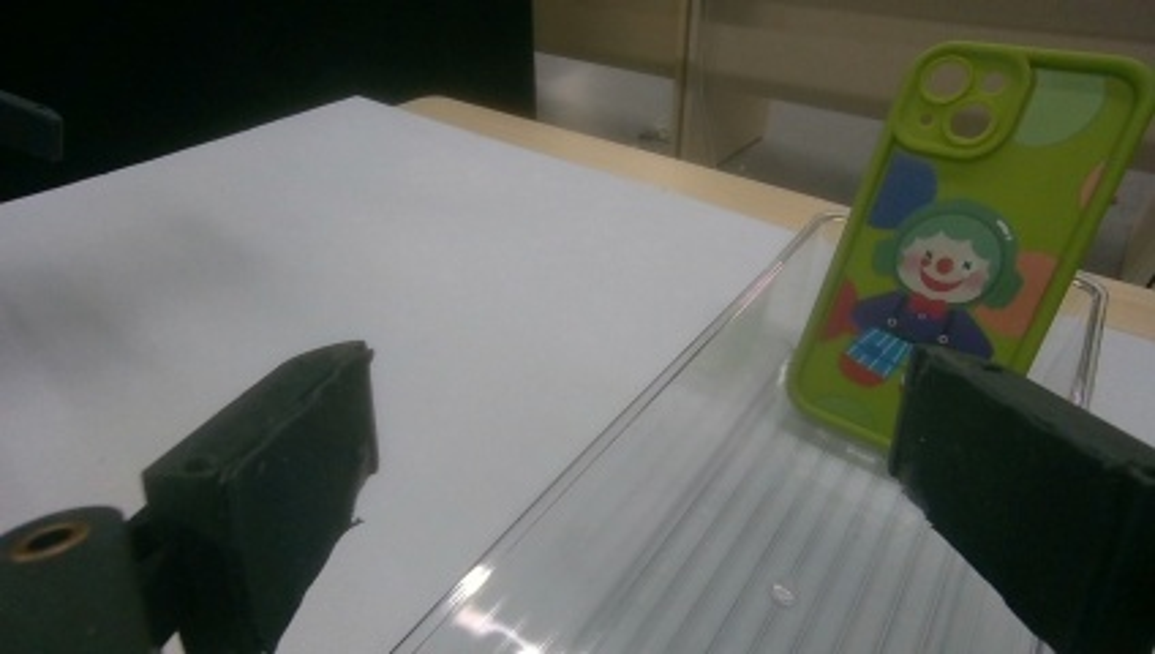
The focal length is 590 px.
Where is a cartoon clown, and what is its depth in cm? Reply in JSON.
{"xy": [949, 254], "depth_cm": 22.0}
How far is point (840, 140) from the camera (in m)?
2.137
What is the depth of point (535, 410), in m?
0.276
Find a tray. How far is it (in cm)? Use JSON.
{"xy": [728, 535], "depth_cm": 22.0}
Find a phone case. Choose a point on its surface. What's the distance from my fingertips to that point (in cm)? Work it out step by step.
Where the fingertips would meet: pixel (623, 362), depth: about 11.2 cm
Phone case: pixel (1017, 123), depth: about 20.2 cm
Ahead = object depth - fingertip depth = 20.2 - 11.2 = 9.0 cm
Right of the fingertips: about 14.3 cm
Down from the fingertips: about -7.7 cm
Straight-line distance = sqrt(ahead^2 + right^2 + down^2) = sqrt(9.0^2 + 14.3^2 + (-7.7)^2) = 18.6 cm
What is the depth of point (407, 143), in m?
0.537
